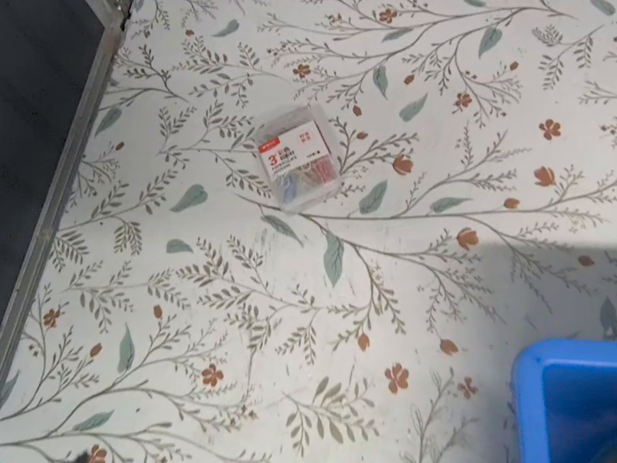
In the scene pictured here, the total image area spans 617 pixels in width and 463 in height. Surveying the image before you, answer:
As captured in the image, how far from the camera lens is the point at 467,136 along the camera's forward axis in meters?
0.398

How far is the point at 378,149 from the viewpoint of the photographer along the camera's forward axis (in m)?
0.409

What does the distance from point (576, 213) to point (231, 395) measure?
0.270 metres

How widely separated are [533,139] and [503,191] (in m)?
0.049

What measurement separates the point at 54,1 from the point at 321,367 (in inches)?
16.31

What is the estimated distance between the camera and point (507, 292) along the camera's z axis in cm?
34.9

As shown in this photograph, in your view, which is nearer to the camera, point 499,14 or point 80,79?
point 499,14

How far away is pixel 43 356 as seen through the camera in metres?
0.401

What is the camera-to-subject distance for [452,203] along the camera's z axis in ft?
1.248

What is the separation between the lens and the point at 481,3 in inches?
17.39

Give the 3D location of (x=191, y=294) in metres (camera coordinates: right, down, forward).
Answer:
(-0.086, 0.043, 0.395)

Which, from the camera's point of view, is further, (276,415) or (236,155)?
(236,155)

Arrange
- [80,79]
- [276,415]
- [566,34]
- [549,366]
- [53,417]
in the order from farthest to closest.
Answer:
[80,79], [566,34], [53,417], [276,415], [549,366]

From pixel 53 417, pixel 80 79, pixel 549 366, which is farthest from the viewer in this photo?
pixel 80 79

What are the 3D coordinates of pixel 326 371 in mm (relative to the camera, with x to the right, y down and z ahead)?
(13, 87, 356)

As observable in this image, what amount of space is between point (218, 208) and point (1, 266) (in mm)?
202

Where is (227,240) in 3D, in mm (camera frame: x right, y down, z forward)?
(-61, 5, 406)

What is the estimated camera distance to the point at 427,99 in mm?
417

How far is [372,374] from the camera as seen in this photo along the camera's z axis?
0.349m

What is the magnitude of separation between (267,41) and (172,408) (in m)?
0.301

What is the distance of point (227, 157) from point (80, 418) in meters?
0.208

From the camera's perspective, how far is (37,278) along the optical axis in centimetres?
43.0
